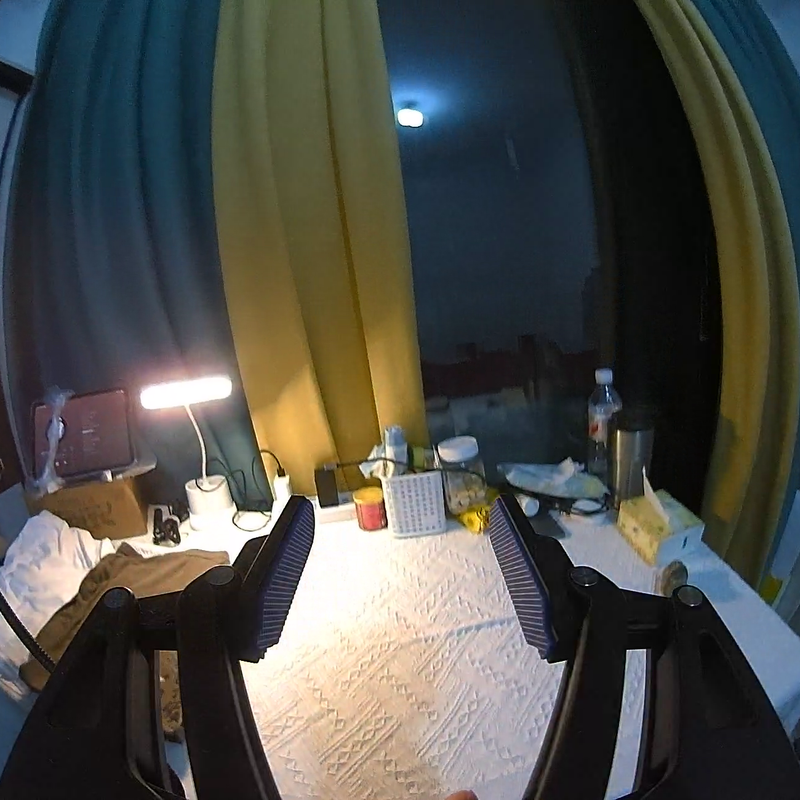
If you ran np.fliplr on the photo, which side would the brown garment near (x=161, y=573) appear on, right or left?
1: right
2: left
Answer: 1
If the tissue box near (x=660, y=543) were pushed sideways toward the image's middle, would it go left or right?
1: left
2: right
Answer: 1
